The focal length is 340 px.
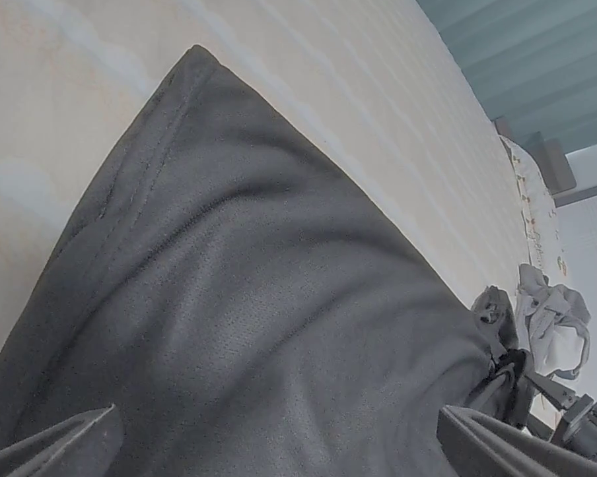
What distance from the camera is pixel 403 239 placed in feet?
0.920

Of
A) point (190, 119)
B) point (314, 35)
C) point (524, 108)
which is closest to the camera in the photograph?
point (190, 119)

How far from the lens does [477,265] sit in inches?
18.63

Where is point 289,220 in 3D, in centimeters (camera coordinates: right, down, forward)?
(-0.5, -1.0, 18.8)

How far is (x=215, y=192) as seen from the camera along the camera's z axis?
0.156m

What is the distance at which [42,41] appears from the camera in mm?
110

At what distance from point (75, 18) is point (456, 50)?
1.595 metres

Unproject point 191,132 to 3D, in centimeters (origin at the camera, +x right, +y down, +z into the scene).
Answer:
(-5.0, -5.0, 15.2)

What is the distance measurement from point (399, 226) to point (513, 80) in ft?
5.104

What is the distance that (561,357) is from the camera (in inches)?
20.70

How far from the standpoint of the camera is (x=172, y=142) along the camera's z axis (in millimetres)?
144

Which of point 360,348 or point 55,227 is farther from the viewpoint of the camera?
point 360,348

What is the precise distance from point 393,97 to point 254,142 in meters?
0.282

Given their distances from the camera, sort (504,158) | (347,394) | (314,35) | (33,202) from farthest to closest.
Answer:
(504,158)
(314,35)
(347,394)
(33,202)

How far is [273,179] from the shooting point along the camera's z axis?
0.185 metres

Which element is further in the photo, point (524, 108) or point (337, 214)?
point (524, 108)

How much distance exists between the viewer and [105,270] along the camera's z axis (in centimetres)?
11.1

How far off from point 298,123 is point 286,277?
114mm

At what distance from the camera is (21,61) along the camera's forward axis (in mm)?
102

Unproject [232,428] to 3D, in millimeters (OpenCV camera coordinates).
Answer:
(-27, 81, 131)

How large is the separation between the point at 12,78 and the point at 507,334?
1.899ft

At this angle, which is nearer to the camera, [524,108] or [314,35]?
[314,35]

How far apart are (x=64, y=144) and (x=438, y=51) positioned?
0.929 meters
